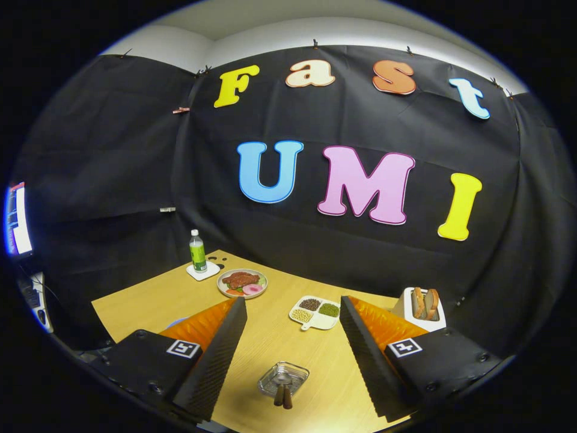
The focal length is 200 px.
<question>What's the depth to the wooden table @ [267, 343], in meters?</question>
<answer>0.446 meters</answer>
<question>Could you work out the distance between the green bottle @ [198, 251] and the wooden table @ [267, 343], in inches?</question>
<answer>21.0 inches</answer>
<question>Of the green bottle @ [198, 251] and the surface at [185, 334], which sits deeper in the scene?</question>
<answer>the green bottle @ [198, 251]</answer>
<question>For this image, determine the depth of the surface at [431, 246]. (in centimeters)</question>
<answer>59.8 centimeters</answer>
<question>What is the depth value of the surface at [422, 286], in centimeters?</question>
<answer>64.7 centimeters</answer>
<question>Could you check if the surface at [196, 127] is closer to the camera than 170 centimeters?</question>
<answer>yes</answer>
